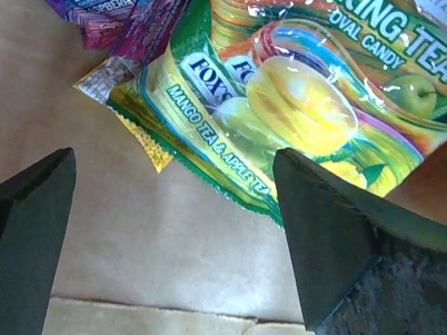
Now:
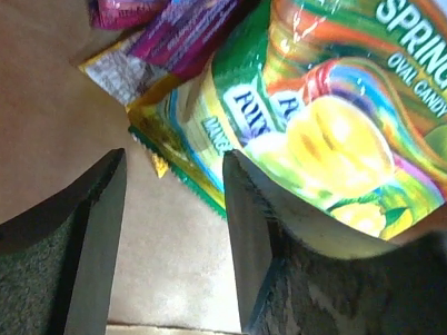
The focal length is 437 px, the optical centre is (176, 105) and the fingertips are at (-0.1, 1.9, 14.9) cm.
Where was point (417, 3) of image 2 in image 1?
out of view
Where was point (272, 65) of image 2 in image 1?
[219, 32]
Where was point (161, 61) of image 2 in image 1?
[139, 57]
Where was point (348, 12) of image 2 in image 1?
out of view
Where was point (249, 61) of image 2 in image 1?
[198, 31]
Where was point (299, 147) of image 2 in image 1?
[261, 109]
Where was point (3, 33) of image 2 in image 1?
[7, 63]
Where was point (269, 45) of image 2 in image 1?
[213, 14]
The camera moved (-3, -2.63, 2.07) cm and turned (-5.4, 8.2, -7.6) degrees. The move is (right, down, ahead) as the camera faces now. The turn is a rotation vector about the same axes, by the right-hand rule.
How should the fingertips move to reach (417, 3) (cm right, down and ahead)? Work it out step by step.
Match in image 1: out of view, so can't triangulate
Depth by eye ≈ 13.8 cm
Right of the camera = (x − centre x) × depth ÷ focal length = (417 − 176) × 13.8 ÷ 437 = 7.6 cm
Down from the camera = (y − centre y) × depth ÷ focal length = (3 − 105) × 13.8 ÷ 437 = -3.2 cm
From the fingertips = (right, down, depth) − fingertips = (7.6, -3.2, 13.8) − (-0.1, 1.9, 14.9) = (7.7, -5.1, -1.1) cm
Between the fingers? no
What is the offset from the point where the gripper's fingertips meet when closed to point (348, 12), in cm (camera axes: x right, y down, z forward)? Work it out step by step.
Match in image 1: out of view, so can't triangulate
Depth by eye ≈ 13.8 cm
Right of the camera = (x − centre x) × depth ÷ focal length = (348 − 176) × 13.8 ÷ 437 = 5.4 cm
Down from the camera = (y − centre y) × depth ÷ focal length = (12 − 105) × 13.8 ÷ 437 = -2.9 cm
From the fingertips = (right, down, depth) − fingertips = (5.4, -2.9, 13.8) − (-0.1, 1.9, 14.9) = (5.5, -4.8, -1.1) cm
Between the fingers? no
